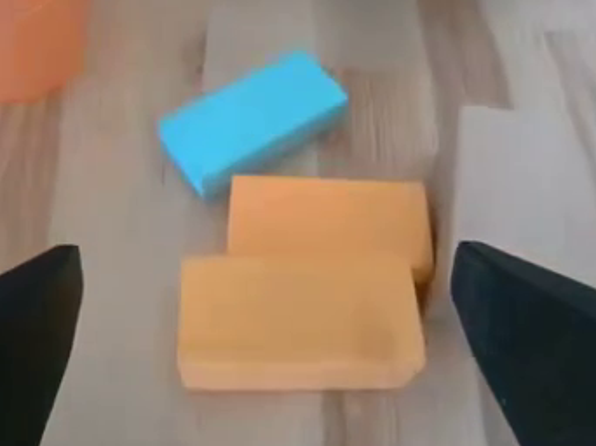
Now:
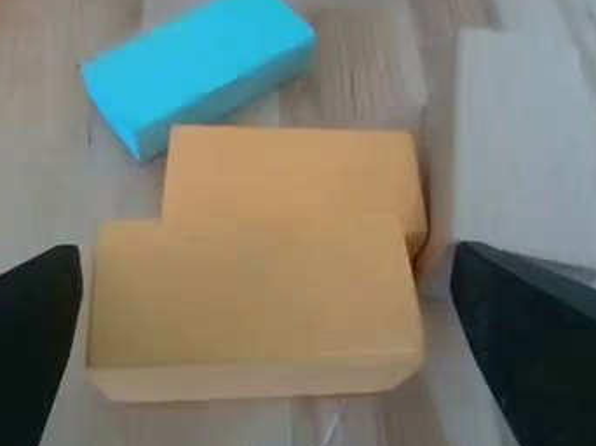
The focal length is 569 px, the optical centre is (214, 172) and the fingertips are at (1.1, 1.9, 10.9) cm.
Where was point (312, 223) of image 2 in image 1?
[342, 260]
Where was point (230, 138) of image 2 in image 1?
[278, 186]
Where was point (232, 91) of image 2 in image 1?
[279, 145]
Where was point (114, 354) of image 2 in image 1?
[193, 353]
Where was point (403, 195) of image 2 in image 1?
[414, 235]
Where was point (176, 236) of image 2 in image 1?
[239, 267]
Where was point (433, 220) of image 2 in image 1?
[438, 254]
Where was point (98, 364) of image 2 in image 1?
[184, 362]
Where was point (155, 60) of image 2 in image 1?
[218, 118]
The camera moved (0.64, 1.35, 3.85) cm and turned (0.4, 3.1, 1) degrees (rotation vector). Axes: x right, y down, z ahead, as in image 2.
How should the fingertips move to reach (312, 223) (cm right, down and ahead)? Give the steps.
Match in image 1: (342, 260)
Lens distortion: small
Corrected for the turn = (342, 260) rotated by (-0.4, -3.1, -1) degrees = (312, 261)
Disparity in y = 261 - 223 = 38 px
Pixels from centre = 261 - 172 = 89 px
Depth = (focal length * move down - pixels from centre * move ahead) / disparity = (569 * 1.35 - 89 * 3.85) / 38 = (768.15 - 342.65) / 38 = 425.5 / 38 = 11.2 cm
Right of the camera = (x - centre x) * depth / focal length = (312 - 214) * 11.2 / 569 = 1.9 cm
Down from the camera = (y - centre y) * depth / focal length = (223 - 172) * 11.2 / 569 = 1.0 cm
Offset = (right, down, depth) - fingertips = (1.9, 1.0, 11.2) - (1.1, 1.9, 10.9) = (0.8, -0.9, 0.3) cm
Between the fingers? maybe
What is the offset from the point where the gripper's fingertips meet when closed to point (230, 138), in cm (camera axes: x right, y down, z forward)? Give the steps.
Match in image 1: (278, 186)
Lens distortion: small
Corrected for the turn = (278, 186) rotated by (-0.4, -3.1, -1) degrees = (247, 189)
Disparity in y = 189 - 138 = 51 px
Pixels from centre = 189 - 172 = 17 px
Depth = (focal length * move down - pixels from centre * move ahead) / disparity = (569 * 1.35 - 17 * 3.85) / 51 = (768.15 - 65.45) / 51 = 702.7 / 51 = 13.8 cm
Right of the camera = (x - centre x) * depth / focal length = (230 - 214) * 13.8 / 569 = 0.4 cm
Down from the camera = (y - centre y) * depth / focal length = (138 - 172) * 13.8 / 569 = -0.8 cm
Offset = (right, down, depth) - fingertips = (0.4, -0.8, 13.8) - (1.1, 1.9, 10.9) = (-0.7, -2.7, 2.9) cm
Between the fingers? no
